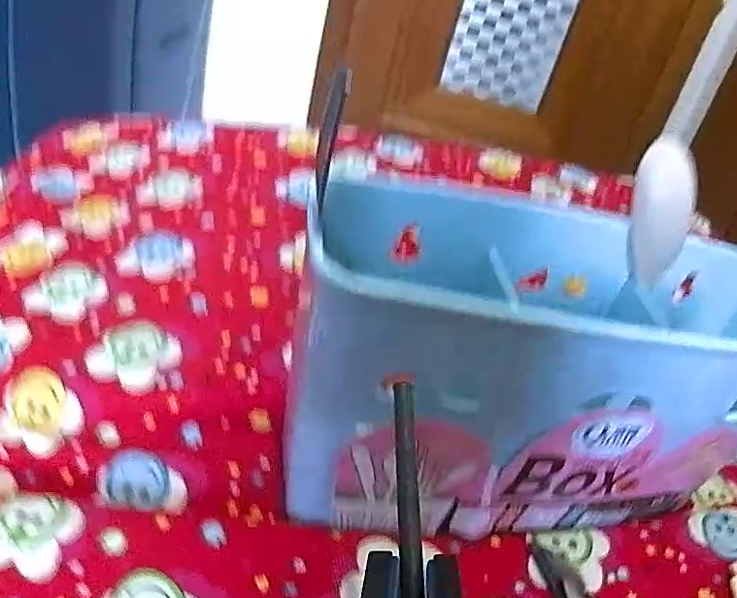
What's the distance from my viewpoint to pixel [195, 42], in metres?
It's 1.330 m away.
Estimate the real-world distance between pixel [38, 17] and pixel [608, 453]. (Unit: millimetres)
About 897 mm, straight-line.
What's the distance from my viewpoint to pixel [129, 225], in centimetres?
It's 32.3 cm away.
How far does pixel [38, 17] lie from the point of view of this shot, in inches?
Estimated at 27.8 in.
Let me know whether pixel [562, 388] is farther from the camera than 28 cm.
No
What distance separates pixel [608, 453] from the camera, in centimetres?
It's 18.8 cm away.
